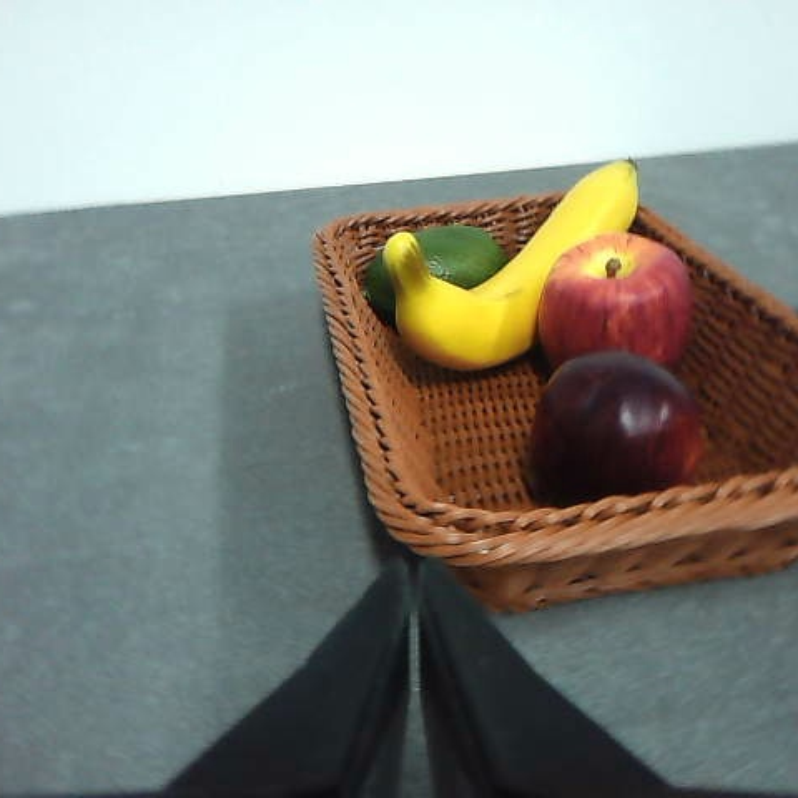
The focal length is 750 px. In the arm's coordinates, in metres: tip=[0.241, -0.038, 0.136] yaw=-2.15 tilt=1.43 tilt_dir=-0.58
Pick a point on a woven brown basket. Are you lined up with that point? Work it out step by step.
Woven brown basket: at (419, 501)
Where the gripper would land if lowered vertically: below the picture
Gap right in the picture ≈ 0.000 m
Gap up in the picture ≈ 0.087 m
Picture right, in the arm's axes = (cos(yaw), sin(yaw)) = (cos(-2.15), sin(-2.15)) = (-0.547, -0.837)
Picture up, in the arm's axes = (-sin(yaw), cos(yaw)) = (0.837, -0.547)
Move = gap right × picture right + gap up × picture up = 0.000 × (-0.547, -0.837) + 0.087 × (0.837, -0.547) = (0.073, -0.048) m
New position = tip + move = (0.241, -0.038) + (0.073, -0.048) = (0.314, -0.086) m
Length of the move = √(0.073² + (-0.048)²) = 0.087 m
Lined up (within 0.02 m)? 0.087 ≥ 0.02, so no
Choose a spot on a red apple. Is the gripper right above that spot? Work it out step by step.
Red apple: at (617, 298)
Where the gripper would land if lowered vertically: below the picture
Gap right in the picture ≈ 0.086 m
Gap up in the picture ≈ 0.212 m
Picture right, in the arm's axes = (cos(yaw), sin(yaw)) = (cos(-2.15), sin(-2.15)) = (-0.547, -0.837)
Picture up, in the arm's axes = (-sin(yaw), cos(yaw)) = (0.837, -0.547)
Move = gap right × picture right + gap up × picture up = 0.086 × (-0.547, -0.837) + 0.212 × (0.837, -0.547) = (0.130, -0.188) m
New position = tip + move = (0.241, -0.038) + (0.130, -0.188) = (0.371, -0.226) m
Length of the move = √(0.130² + (-0.188)²) = 0.229 m
Lined up (within 0.02 m)? 0.229 ≥ 0.02, so no
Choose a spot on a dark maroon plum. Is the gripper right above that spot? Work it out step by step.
Dark maroon plum: at (614, 426)
Where the gripper would land if lowered vertically: below the picture
Gap right in the picture ≈ 0.067 m
Gap up in the picture ≈ 0.131 m
Picture right, in the arm's axes = (cos(yaw), sin(yaw)) = (cos(-2.15), sin(-2.15)) = (-0.547, -0.837)
Picture up, in the arm's axes = (-sin(yaw), cos(yaw)) = (0.837, -0.547)
Move = gap right × picture right + gap up × picture up = 0.067 × (-0.547, -0.837) + 0.131 × (0.837, -0.547) = (0.073, -0.128) m
New position = tip + move = (0.241, -0.038) + (0.073, -0.128) = (0.314, -0.166) m
Length of the move = √(0.073² + (-0.128)²) = 0.147 m
Lined up (within 0.02 m)? 0.147 ≥ 0.02, so no
